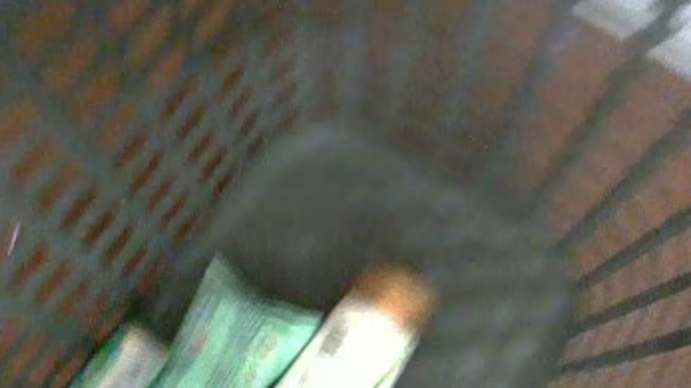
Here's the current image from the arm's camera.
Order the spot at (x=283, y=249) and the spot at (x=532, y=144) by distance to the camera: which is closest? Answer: the spot at (x=532, y=144)
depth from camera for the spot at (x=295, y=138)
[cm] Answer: 44.5 centimeters
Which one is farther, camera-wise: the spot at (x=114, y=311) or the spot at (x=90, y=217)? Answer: the spot at (x=114, y=311)
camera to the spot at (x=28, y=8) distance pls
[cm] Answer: 23.5 centimeters
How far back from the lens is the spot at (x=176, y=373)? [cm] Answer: 36.0 centimeters
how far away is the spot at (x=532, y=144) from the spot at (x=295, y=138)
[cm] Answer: 16.3 centimeters
